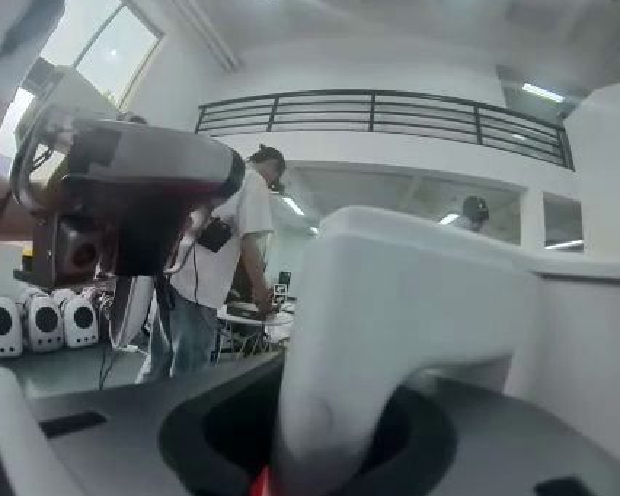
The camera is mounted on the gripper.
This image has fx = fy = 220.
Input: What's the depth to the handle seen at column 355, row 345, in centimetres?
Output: 6.2 centimetres
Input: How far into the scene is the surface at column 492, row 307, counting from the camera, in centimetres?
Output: 6.0 centimetres
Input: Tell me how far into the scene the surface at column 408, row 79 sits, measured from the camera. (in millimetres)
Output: 2298 millimetres
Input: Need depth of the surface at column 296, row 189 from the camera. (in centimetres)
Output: 369.8 centimetres
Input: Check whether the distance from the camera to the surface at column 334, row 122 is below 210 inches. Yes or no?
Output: Yes
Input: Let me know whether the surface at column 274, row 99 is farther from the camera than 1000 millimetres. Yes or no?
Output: Yes
